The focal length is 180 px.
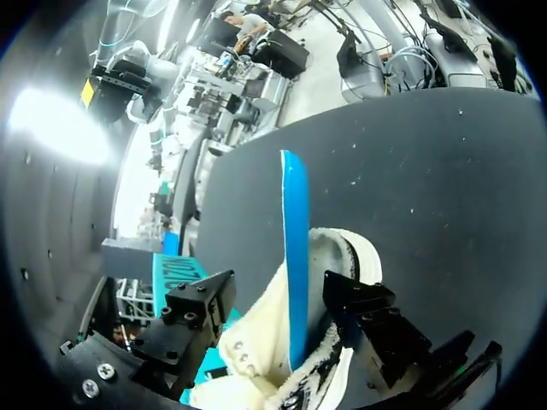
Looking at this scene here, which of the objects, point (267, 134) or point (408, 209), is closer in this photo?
point (408, 209)

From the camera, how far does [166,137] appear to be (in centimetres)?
113.0

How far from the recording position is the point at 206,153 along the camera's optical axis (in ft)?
3.687

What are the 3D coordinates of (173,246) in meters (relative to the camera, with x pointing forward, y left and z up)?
(1.185, 0.803, -0.273)

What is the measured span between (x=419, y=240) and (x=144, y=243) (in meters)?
1.993

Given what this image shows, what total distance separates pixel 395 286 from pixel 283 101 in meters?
2.030

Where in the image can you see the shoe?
[256, 342]

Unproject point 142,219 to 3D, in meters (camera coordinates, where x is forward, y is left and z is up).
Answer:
(4.124, 3.982, -0.248)

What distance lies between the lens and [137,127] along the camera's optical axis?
3.388m

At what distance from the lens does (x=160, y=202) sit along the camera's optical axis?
4.117 m

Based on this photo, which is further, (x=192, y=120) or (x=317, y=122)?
(x=192, y=120)

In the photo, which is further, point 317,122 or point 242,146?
point 242,146

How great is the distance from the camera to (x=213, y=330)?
0.220 ft

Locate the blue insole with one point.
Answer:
(295,257)

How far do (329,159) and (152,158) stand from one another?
4.777 feet

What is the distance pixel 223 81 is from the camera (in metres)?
1.559

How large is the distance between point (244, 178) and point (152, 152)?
1209 millimetres

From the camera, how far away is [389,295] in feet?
0.218

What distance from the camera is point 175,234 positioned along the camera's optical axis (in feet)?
3.951
